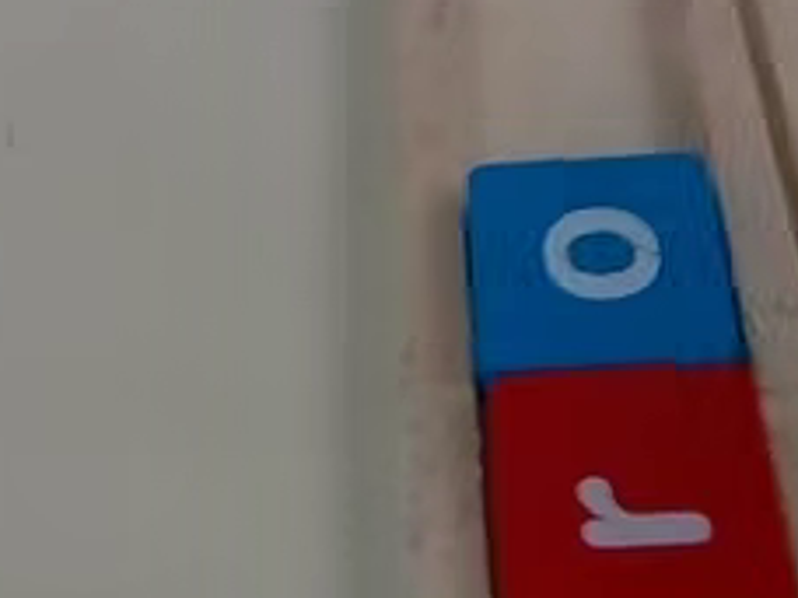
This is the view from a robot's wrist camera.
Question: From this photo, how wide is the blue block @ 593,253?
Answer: Approx. 0.031 m.

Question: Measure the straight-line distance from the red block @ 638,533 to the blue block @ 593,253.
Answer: Approx. 0.036 m.

